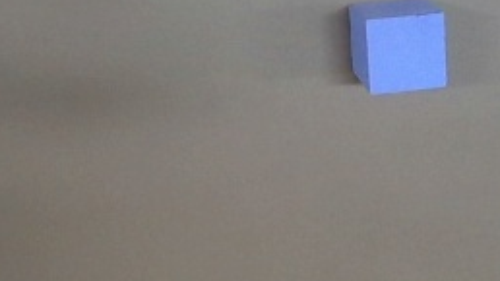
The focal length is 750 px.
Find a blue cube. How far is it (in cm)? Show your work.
Position in the image: (398, 33)
Edges: (351, 49), (444, 42)
Size in pixels = √((444 − 351)² + (49 − 42)²) = 93 px
True size ≈ 7.1 cm
Distance = focal length × true size ÷ size in pixels = 750 × 7.1 ÷ 93 = 57.3 cm
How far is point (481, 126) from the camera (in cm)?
64.2
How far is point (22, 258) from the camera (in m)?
0.677
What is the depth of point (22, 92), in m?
0.642
